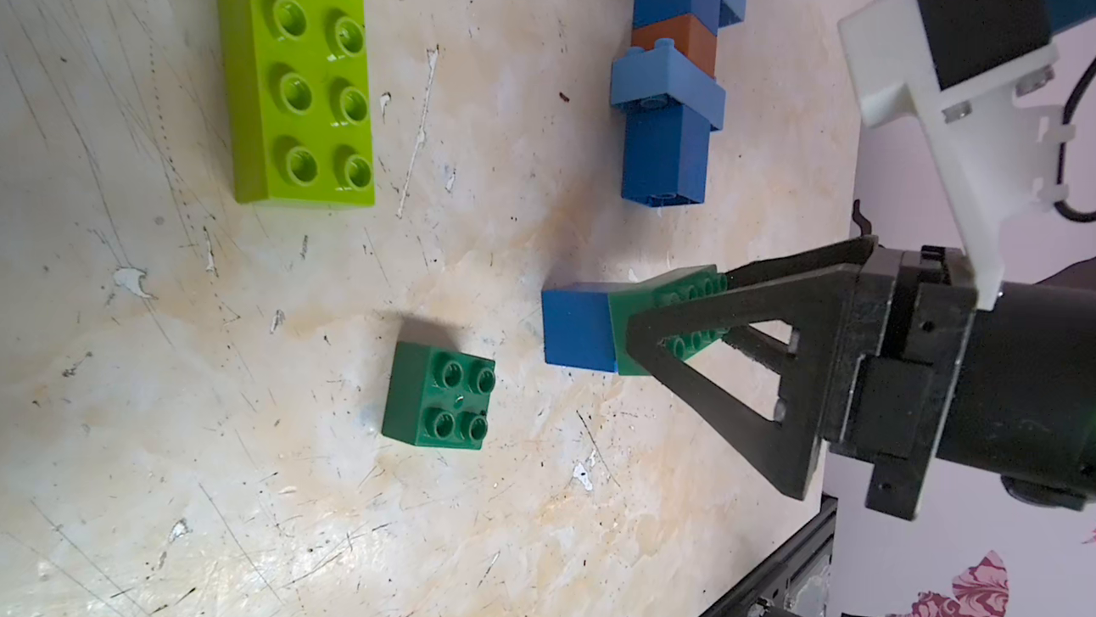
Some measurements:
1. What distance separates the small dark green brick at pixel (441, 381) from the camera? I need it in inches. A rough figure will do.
7 inches
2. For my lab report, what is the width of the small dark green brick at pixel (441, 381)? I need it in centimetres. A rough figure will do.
4 centimetres
